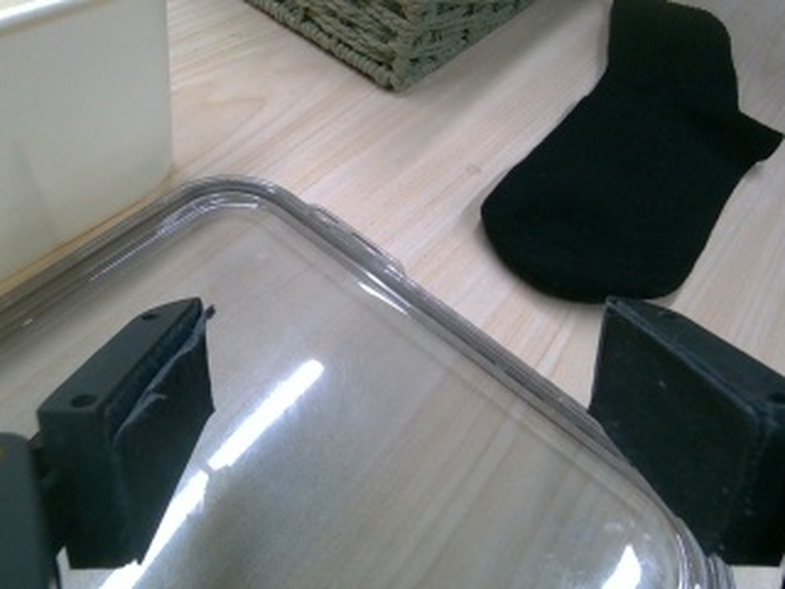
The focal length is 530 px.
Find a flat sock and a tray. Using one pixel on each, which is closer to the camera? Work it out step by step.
Flat sock: pixel (641, 173), depth ≈ 23.1 cm
Tray: pixel (408, 283), depth ≈ 18.1 cm
Compare the depths: 18.1 < 23.1
Closer to the camera: tray
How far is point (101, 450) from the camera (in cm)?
6.3
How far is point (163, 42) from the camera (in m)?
0.146
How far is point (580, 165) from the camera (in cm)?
22.6
